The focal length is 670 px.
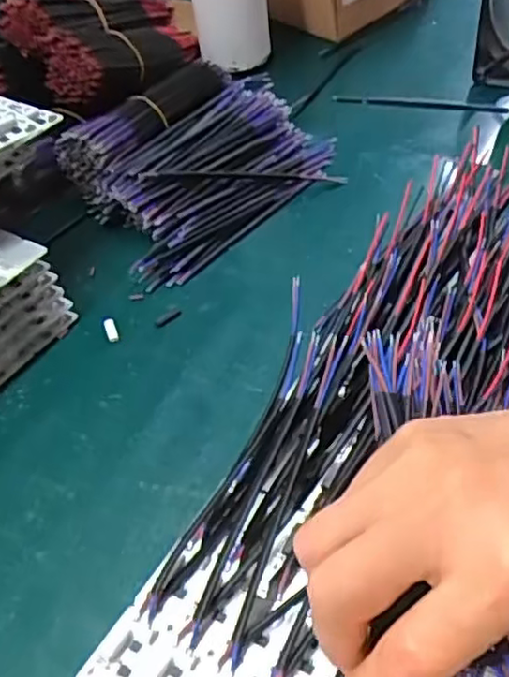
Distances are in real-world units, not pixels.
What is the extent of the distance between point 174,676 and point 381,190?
0.335 m

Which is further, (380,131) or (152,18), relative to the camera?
(152,18)

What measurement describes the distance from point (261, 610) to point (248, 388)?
0.120 m

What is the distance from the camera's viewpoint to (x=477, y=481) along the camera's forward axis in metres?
0.200

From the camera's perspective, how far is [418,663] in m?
0.193

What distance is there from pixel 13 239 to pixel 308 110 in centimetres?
27.1

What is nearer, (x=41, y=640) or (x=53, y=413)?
(x=41, y=640)

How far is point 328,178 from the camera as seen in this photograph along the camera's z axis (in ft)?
1.560

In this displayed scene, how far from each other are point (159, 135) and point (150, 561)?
0.306 metres

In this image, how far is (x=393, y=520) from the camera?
20.4cm

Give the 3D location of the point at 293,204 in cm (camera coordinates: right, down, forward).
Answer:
(2.7, -9.1, 45.7)

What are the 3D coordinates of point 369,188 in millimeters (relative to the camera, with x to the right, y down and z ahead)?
(81, -105, 468)

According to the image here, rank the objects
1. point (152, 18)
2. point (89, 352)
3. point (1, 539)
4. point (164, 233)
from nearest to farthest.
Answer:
point (1, 539), point (89, 352), point (164, 233), point (152, 18)

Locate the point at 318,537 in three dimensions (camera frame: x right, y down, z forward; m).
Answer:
(0.021, 0.065, 0.219)

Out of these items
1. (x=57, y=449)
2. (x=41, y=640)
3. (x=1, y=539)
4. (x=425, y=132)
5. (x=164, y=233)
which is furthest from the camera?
(x=425, y=132)

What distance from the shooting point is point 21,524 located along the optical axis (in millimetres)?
310

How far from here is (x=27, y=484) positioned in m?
0.326

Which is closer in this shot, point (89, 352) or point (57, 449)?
point (57, 449)

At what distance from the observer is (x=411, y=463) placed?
21.8 cm

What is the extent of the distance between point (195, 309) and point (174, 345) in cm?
3.1

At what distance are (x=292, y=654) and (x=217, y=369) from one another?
0.155 m

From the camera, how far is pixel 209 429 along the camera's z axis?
1.103 feet

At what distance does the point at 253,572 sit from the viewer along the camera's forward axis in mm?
279
